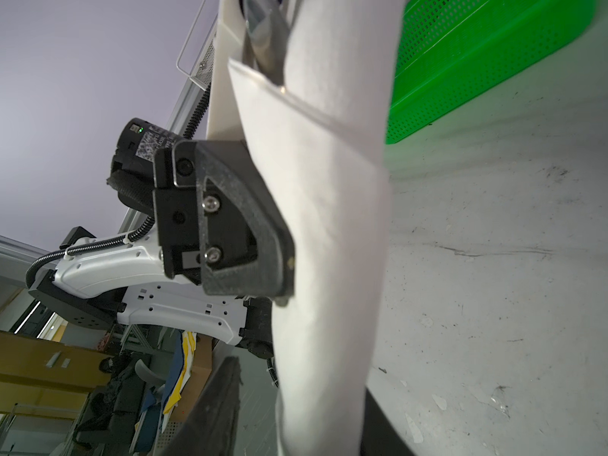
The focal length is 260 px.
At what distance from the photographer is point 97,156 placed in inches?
21.03

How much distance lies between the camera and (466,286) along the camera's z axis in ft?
1.123

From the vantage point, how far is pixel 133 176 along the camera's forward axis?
177 mm

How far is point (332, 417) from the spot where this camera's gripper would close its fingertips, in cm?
3.9

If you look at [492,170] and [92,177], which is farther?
[92,177]

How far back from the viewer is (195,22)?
0.482 meters

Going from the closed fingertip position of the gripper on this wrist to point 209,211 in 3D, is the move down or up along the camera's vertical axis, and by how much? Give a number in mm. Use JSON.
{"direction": "up", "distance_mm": 54}

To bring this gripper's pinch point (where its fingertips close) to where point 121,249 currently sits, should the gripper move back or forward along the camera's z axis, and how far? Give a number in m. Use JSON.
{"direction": "forward", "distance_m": 0.184}

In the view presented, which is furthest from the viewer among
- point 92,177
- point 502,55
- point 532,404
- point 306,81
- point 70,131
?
point 92,177

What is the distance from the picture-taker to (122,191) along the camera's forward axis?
18.0 centimetres

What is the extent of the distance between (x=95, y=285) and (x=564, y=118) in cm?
60.7

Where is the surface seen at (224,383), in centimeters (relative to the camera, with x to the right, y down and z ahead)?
(-2.4, 4.4, 7.6)

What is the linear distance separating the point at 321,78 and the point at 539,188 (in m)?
0.384

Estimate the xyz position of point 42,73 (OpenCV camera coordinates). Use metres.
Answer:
(-0.510, -0.282, 0.445)

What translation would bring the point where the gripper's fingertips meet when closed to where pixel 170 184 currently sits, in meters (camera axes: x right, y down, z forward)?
(-0.061, -0.070, 0.033)

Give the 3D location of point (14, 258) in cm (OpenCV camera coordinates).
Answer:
(-70.3, 7.1, 55.9)

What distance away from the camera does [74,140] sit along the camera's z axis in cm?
50.8

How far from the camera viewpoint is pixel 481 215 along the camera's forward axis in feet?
1.186

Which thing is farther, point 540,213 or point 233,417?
point 540,213

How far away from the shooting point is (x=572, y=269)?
0.277 metres

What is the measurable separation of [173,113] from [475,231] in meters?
0.594

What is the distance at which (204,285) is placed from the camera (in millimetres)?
111

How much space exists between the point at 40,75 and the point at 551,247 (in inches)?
33.17

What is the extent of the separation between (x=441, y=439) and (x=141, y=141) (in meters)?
0.404

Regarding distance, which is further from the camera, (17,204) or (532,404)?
(17,204)

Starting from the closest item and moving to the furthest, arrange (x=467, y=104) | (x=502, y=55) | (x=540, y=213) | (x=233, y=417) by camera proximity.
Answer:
(x=233, y=417)
(x=540, y=213)
(x=502, y=55)
(x=467, y=104)

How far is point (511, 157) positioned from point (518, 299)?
0.577 ft
